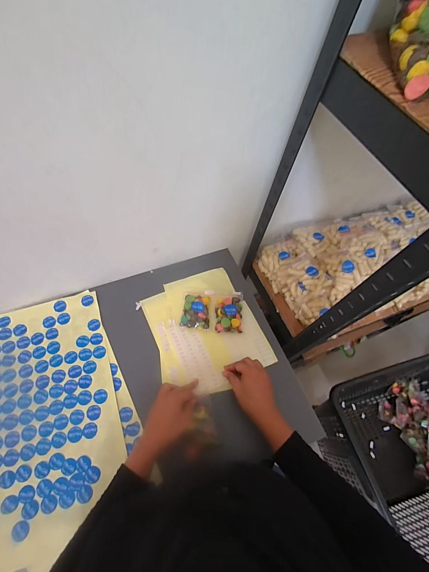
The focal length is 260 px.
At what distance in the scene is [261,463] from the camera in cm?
42.3

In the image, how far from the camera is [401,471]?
0.785 meters

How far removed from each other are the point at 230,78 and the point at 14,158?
0.994ft

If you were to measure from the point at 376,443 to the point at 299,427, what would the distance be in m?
0.518

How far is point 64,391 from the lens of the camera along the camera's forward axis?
47.9cm

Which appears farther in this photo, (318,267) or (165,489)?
(318,267)

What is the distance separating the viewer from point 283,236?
0.741m

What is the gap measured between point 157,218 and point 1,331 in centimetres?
42.0

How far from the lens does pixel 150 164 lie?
416mm

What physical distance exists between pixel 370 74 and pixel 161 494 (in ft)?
2.083

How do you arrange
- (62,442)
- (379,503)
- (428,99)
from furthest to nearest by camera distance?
(379,503) > (62,442) > (428,99)

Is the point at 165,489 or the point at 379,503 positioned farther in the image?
the point at 379,503

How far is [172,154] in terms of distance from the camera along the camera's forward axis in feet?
1.388

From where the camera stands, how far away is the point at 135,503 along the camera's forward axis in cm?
36.5

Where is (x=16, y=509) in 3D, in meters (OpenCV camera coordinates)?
(-0.340, 0.384, 0.375)

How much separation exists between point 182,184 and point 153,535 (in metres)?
0.581

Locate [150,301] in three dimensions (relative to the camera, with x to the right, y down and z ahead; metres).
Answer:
(-0.157, 0.042, 0.606)

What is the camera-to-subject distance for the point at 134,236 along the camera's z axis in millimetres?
542

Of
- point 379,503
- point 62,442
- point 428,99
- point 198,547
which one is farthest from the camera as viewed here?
point 379,503

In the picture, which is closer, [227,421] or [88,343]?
[227,421]

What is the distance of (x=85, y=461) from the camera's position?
1.404ft

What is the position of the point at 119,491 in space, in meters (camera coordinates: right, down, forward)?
(-0.152, 0.325, 0.363)

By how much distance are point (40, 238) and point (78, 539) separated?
1.549 ft
